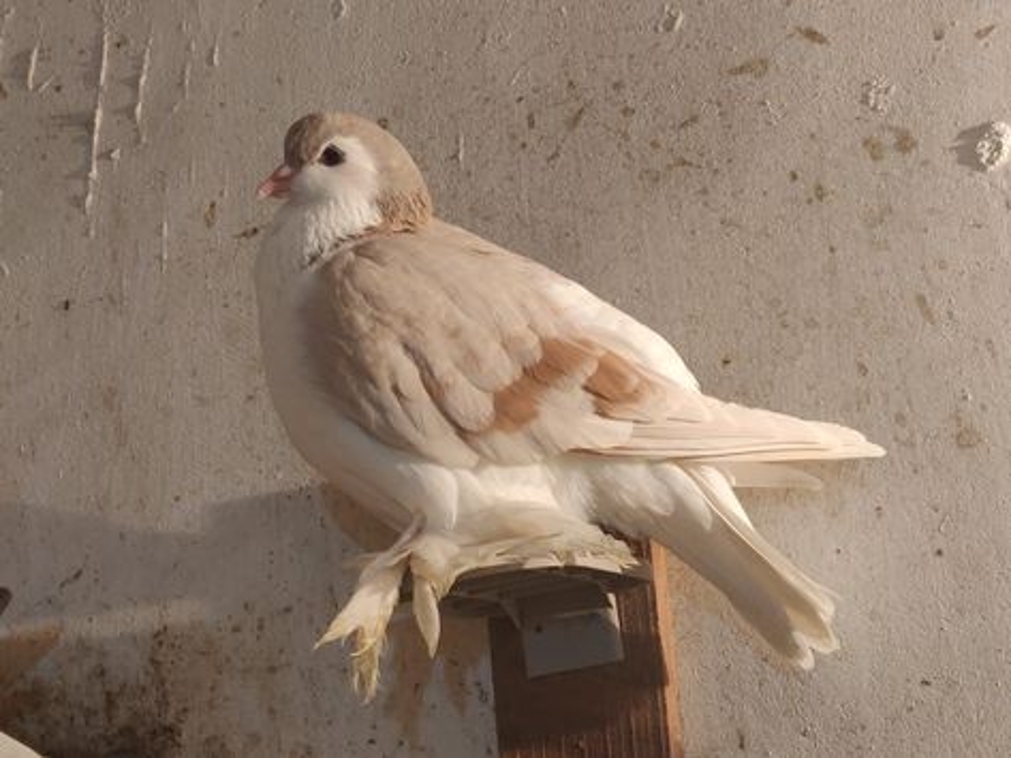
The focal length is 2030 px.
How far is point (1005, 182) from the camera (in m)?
0.985
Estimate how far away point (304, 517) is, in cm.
103.5
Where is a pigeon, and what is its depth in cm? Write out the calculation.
Position in the image: (503, 404)
Endpoints: (263, 246), (836, 639)
Size in the image = √((836 - 263)² + (639 - 246)²) = 695 px
Physical size ≈ 30.0 cm
Distance = focal length · physical size / size in the image = 2030 · 30.0 / 695 = 87.6 cm
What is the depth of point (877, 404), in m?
0.966
